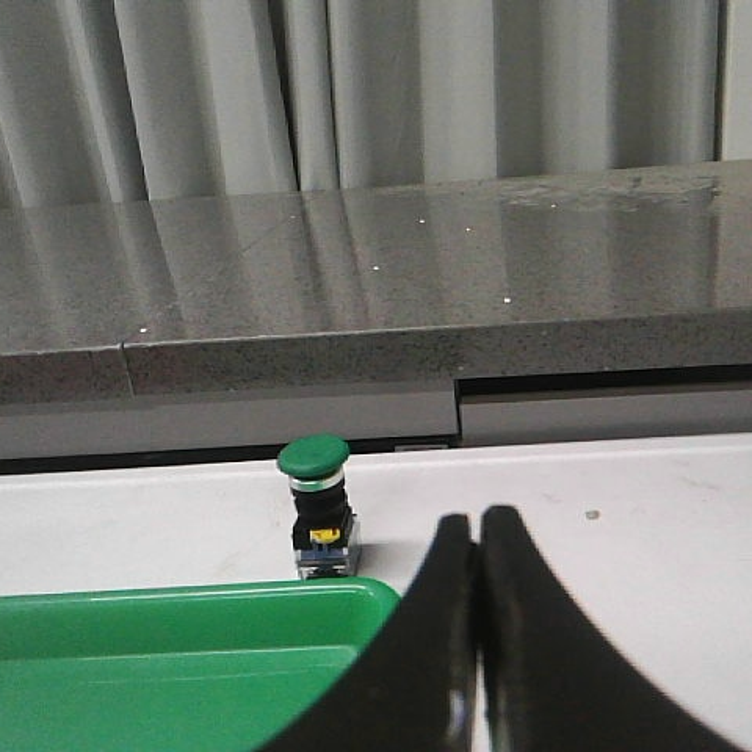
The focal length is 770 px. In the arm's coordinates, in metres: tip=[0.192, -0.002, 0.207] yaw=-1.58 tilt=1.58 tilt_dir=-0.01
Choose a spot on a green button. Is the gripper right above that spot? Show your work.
Green button: pixel (317, 455)
Going straight down, the gripper lands: below the picture
Error right in the picture: about -0.099 m
Error up in the picture: about 0.272 m
Picture right, in the arm's axes = (cos(yaw), sin(yaw)) = (cos(-1.58), sin(-1.58)) = (-0.009, -1.000)
Picture up, in the arm's axes = (-sin(yaw), cos(yaw)) = (1.000, -0.009)
Move = error right * picture right + error up * picture up = -0.099 * (-0.009, -1.000) + 0.272 * (1.000, -0.009) = (0.273, 0.097) m
New position = tip + move = (0.192, -0.002) + (0.273, 0.097) = (0.465, 0.095) m
Distance to move = sqrt(0.273^2 + 0.097^2) = 0.290 m
Lined up (within 0.02 m)? 0.290 >= 0.02, so no
